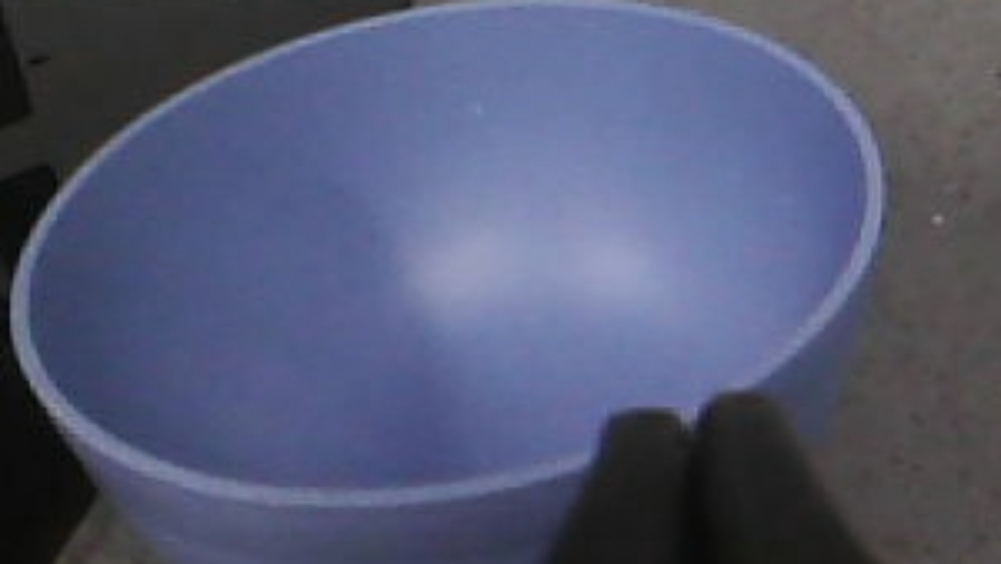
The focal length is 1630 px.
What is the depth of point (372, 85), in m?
0.349
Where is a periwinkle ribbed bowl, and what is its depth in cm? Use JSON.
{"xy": [338, 315], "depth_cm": 34.1}
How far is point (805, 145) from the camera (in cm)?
31.7
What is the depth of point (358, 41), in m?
0.348
